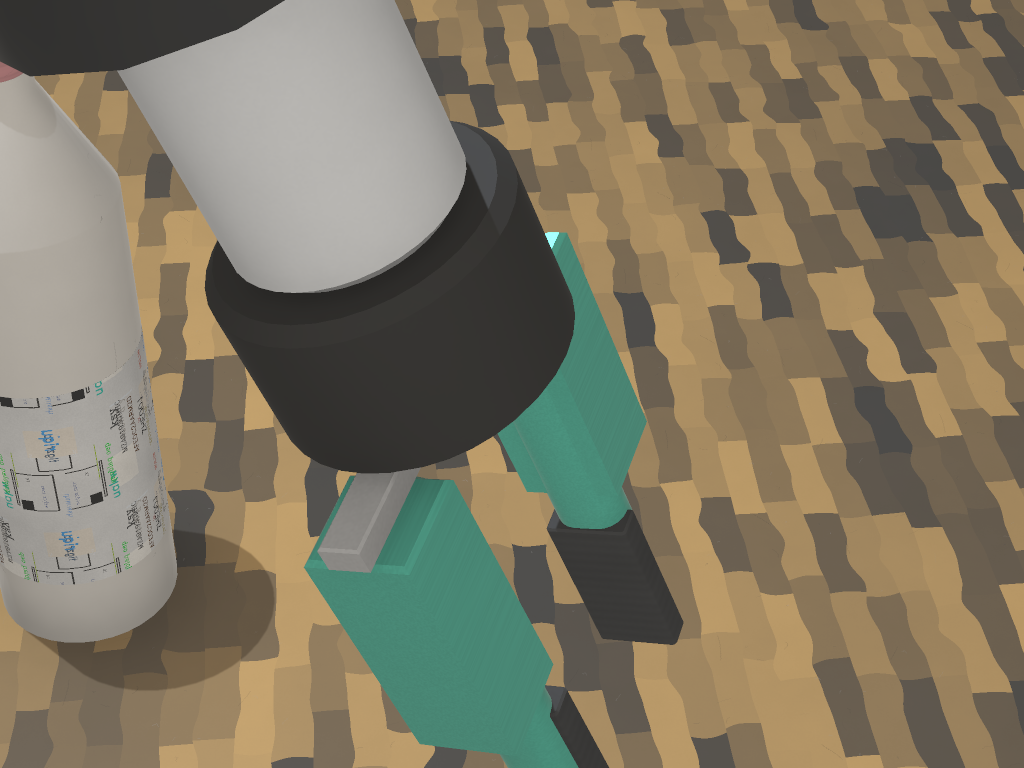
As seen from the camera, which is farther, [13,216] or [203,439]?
[203,439]

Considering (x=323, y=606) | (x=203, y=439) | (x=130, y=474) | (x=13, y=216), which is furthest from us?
(x=203, y=439)

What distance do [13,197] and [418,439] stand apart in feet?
1.602

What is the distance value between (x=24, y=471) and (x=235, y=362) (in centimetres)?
25.7

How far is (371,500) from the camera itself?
31.4cm

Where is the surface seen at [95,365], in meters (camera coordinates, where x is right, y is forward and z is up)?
(-0.184, 0.805, 0.008)

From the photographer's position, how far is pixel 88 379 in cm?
80.6

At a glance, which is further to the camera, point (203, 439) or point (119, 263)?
point (203, 439)

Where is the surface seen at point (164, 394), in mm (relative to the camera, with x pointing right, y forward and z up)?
(-200, 1049, -6)

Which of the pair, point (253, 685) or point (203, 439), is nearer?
point (253, 685)

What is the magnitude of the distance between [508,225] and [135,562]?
622 millimetres

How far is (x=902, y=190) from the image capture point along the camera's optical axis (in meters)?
1.225

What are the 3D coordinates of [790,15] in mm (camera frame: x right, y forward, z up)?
(217, 1420, 287)

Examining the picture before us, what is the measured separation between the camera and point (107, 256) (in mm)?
784

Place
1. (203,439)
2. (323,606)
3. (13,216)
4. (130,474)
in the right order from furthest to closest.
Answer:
(203,439)
(323,606)
(130,474)
(13,216)

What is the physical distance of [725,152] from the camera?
1.261 m

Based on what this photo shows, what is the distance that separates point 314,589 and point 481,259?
0.653 meters

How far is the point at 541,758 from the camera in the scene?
36.6 centimetres

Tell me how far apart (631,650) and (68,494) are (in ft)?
0.921

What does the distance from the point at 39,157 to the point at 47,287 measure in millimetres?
55

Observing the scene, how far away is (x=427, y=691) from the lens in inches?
13.26

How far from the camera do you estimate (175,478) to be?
99.3 centimetres

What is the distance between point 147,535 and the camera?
0.884 metres
